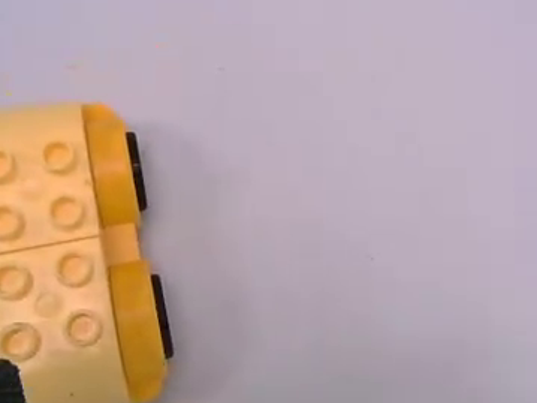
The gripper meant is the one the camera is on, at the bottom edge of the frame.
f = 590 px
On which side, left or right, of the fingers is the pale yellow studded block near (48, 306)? Left.
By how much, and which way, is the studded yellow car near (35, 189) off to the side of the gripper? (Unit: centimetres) 7.4 cm left.
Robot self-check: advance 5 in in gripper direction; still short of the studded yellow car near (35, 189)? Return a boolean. False
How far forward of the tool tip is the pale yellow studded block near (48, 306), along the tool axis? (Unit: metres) 0.052 m.
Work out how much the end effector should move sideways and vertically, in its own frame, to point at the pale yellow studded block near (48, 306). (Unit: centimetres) 6.7 cm left, 2.5 cm down.
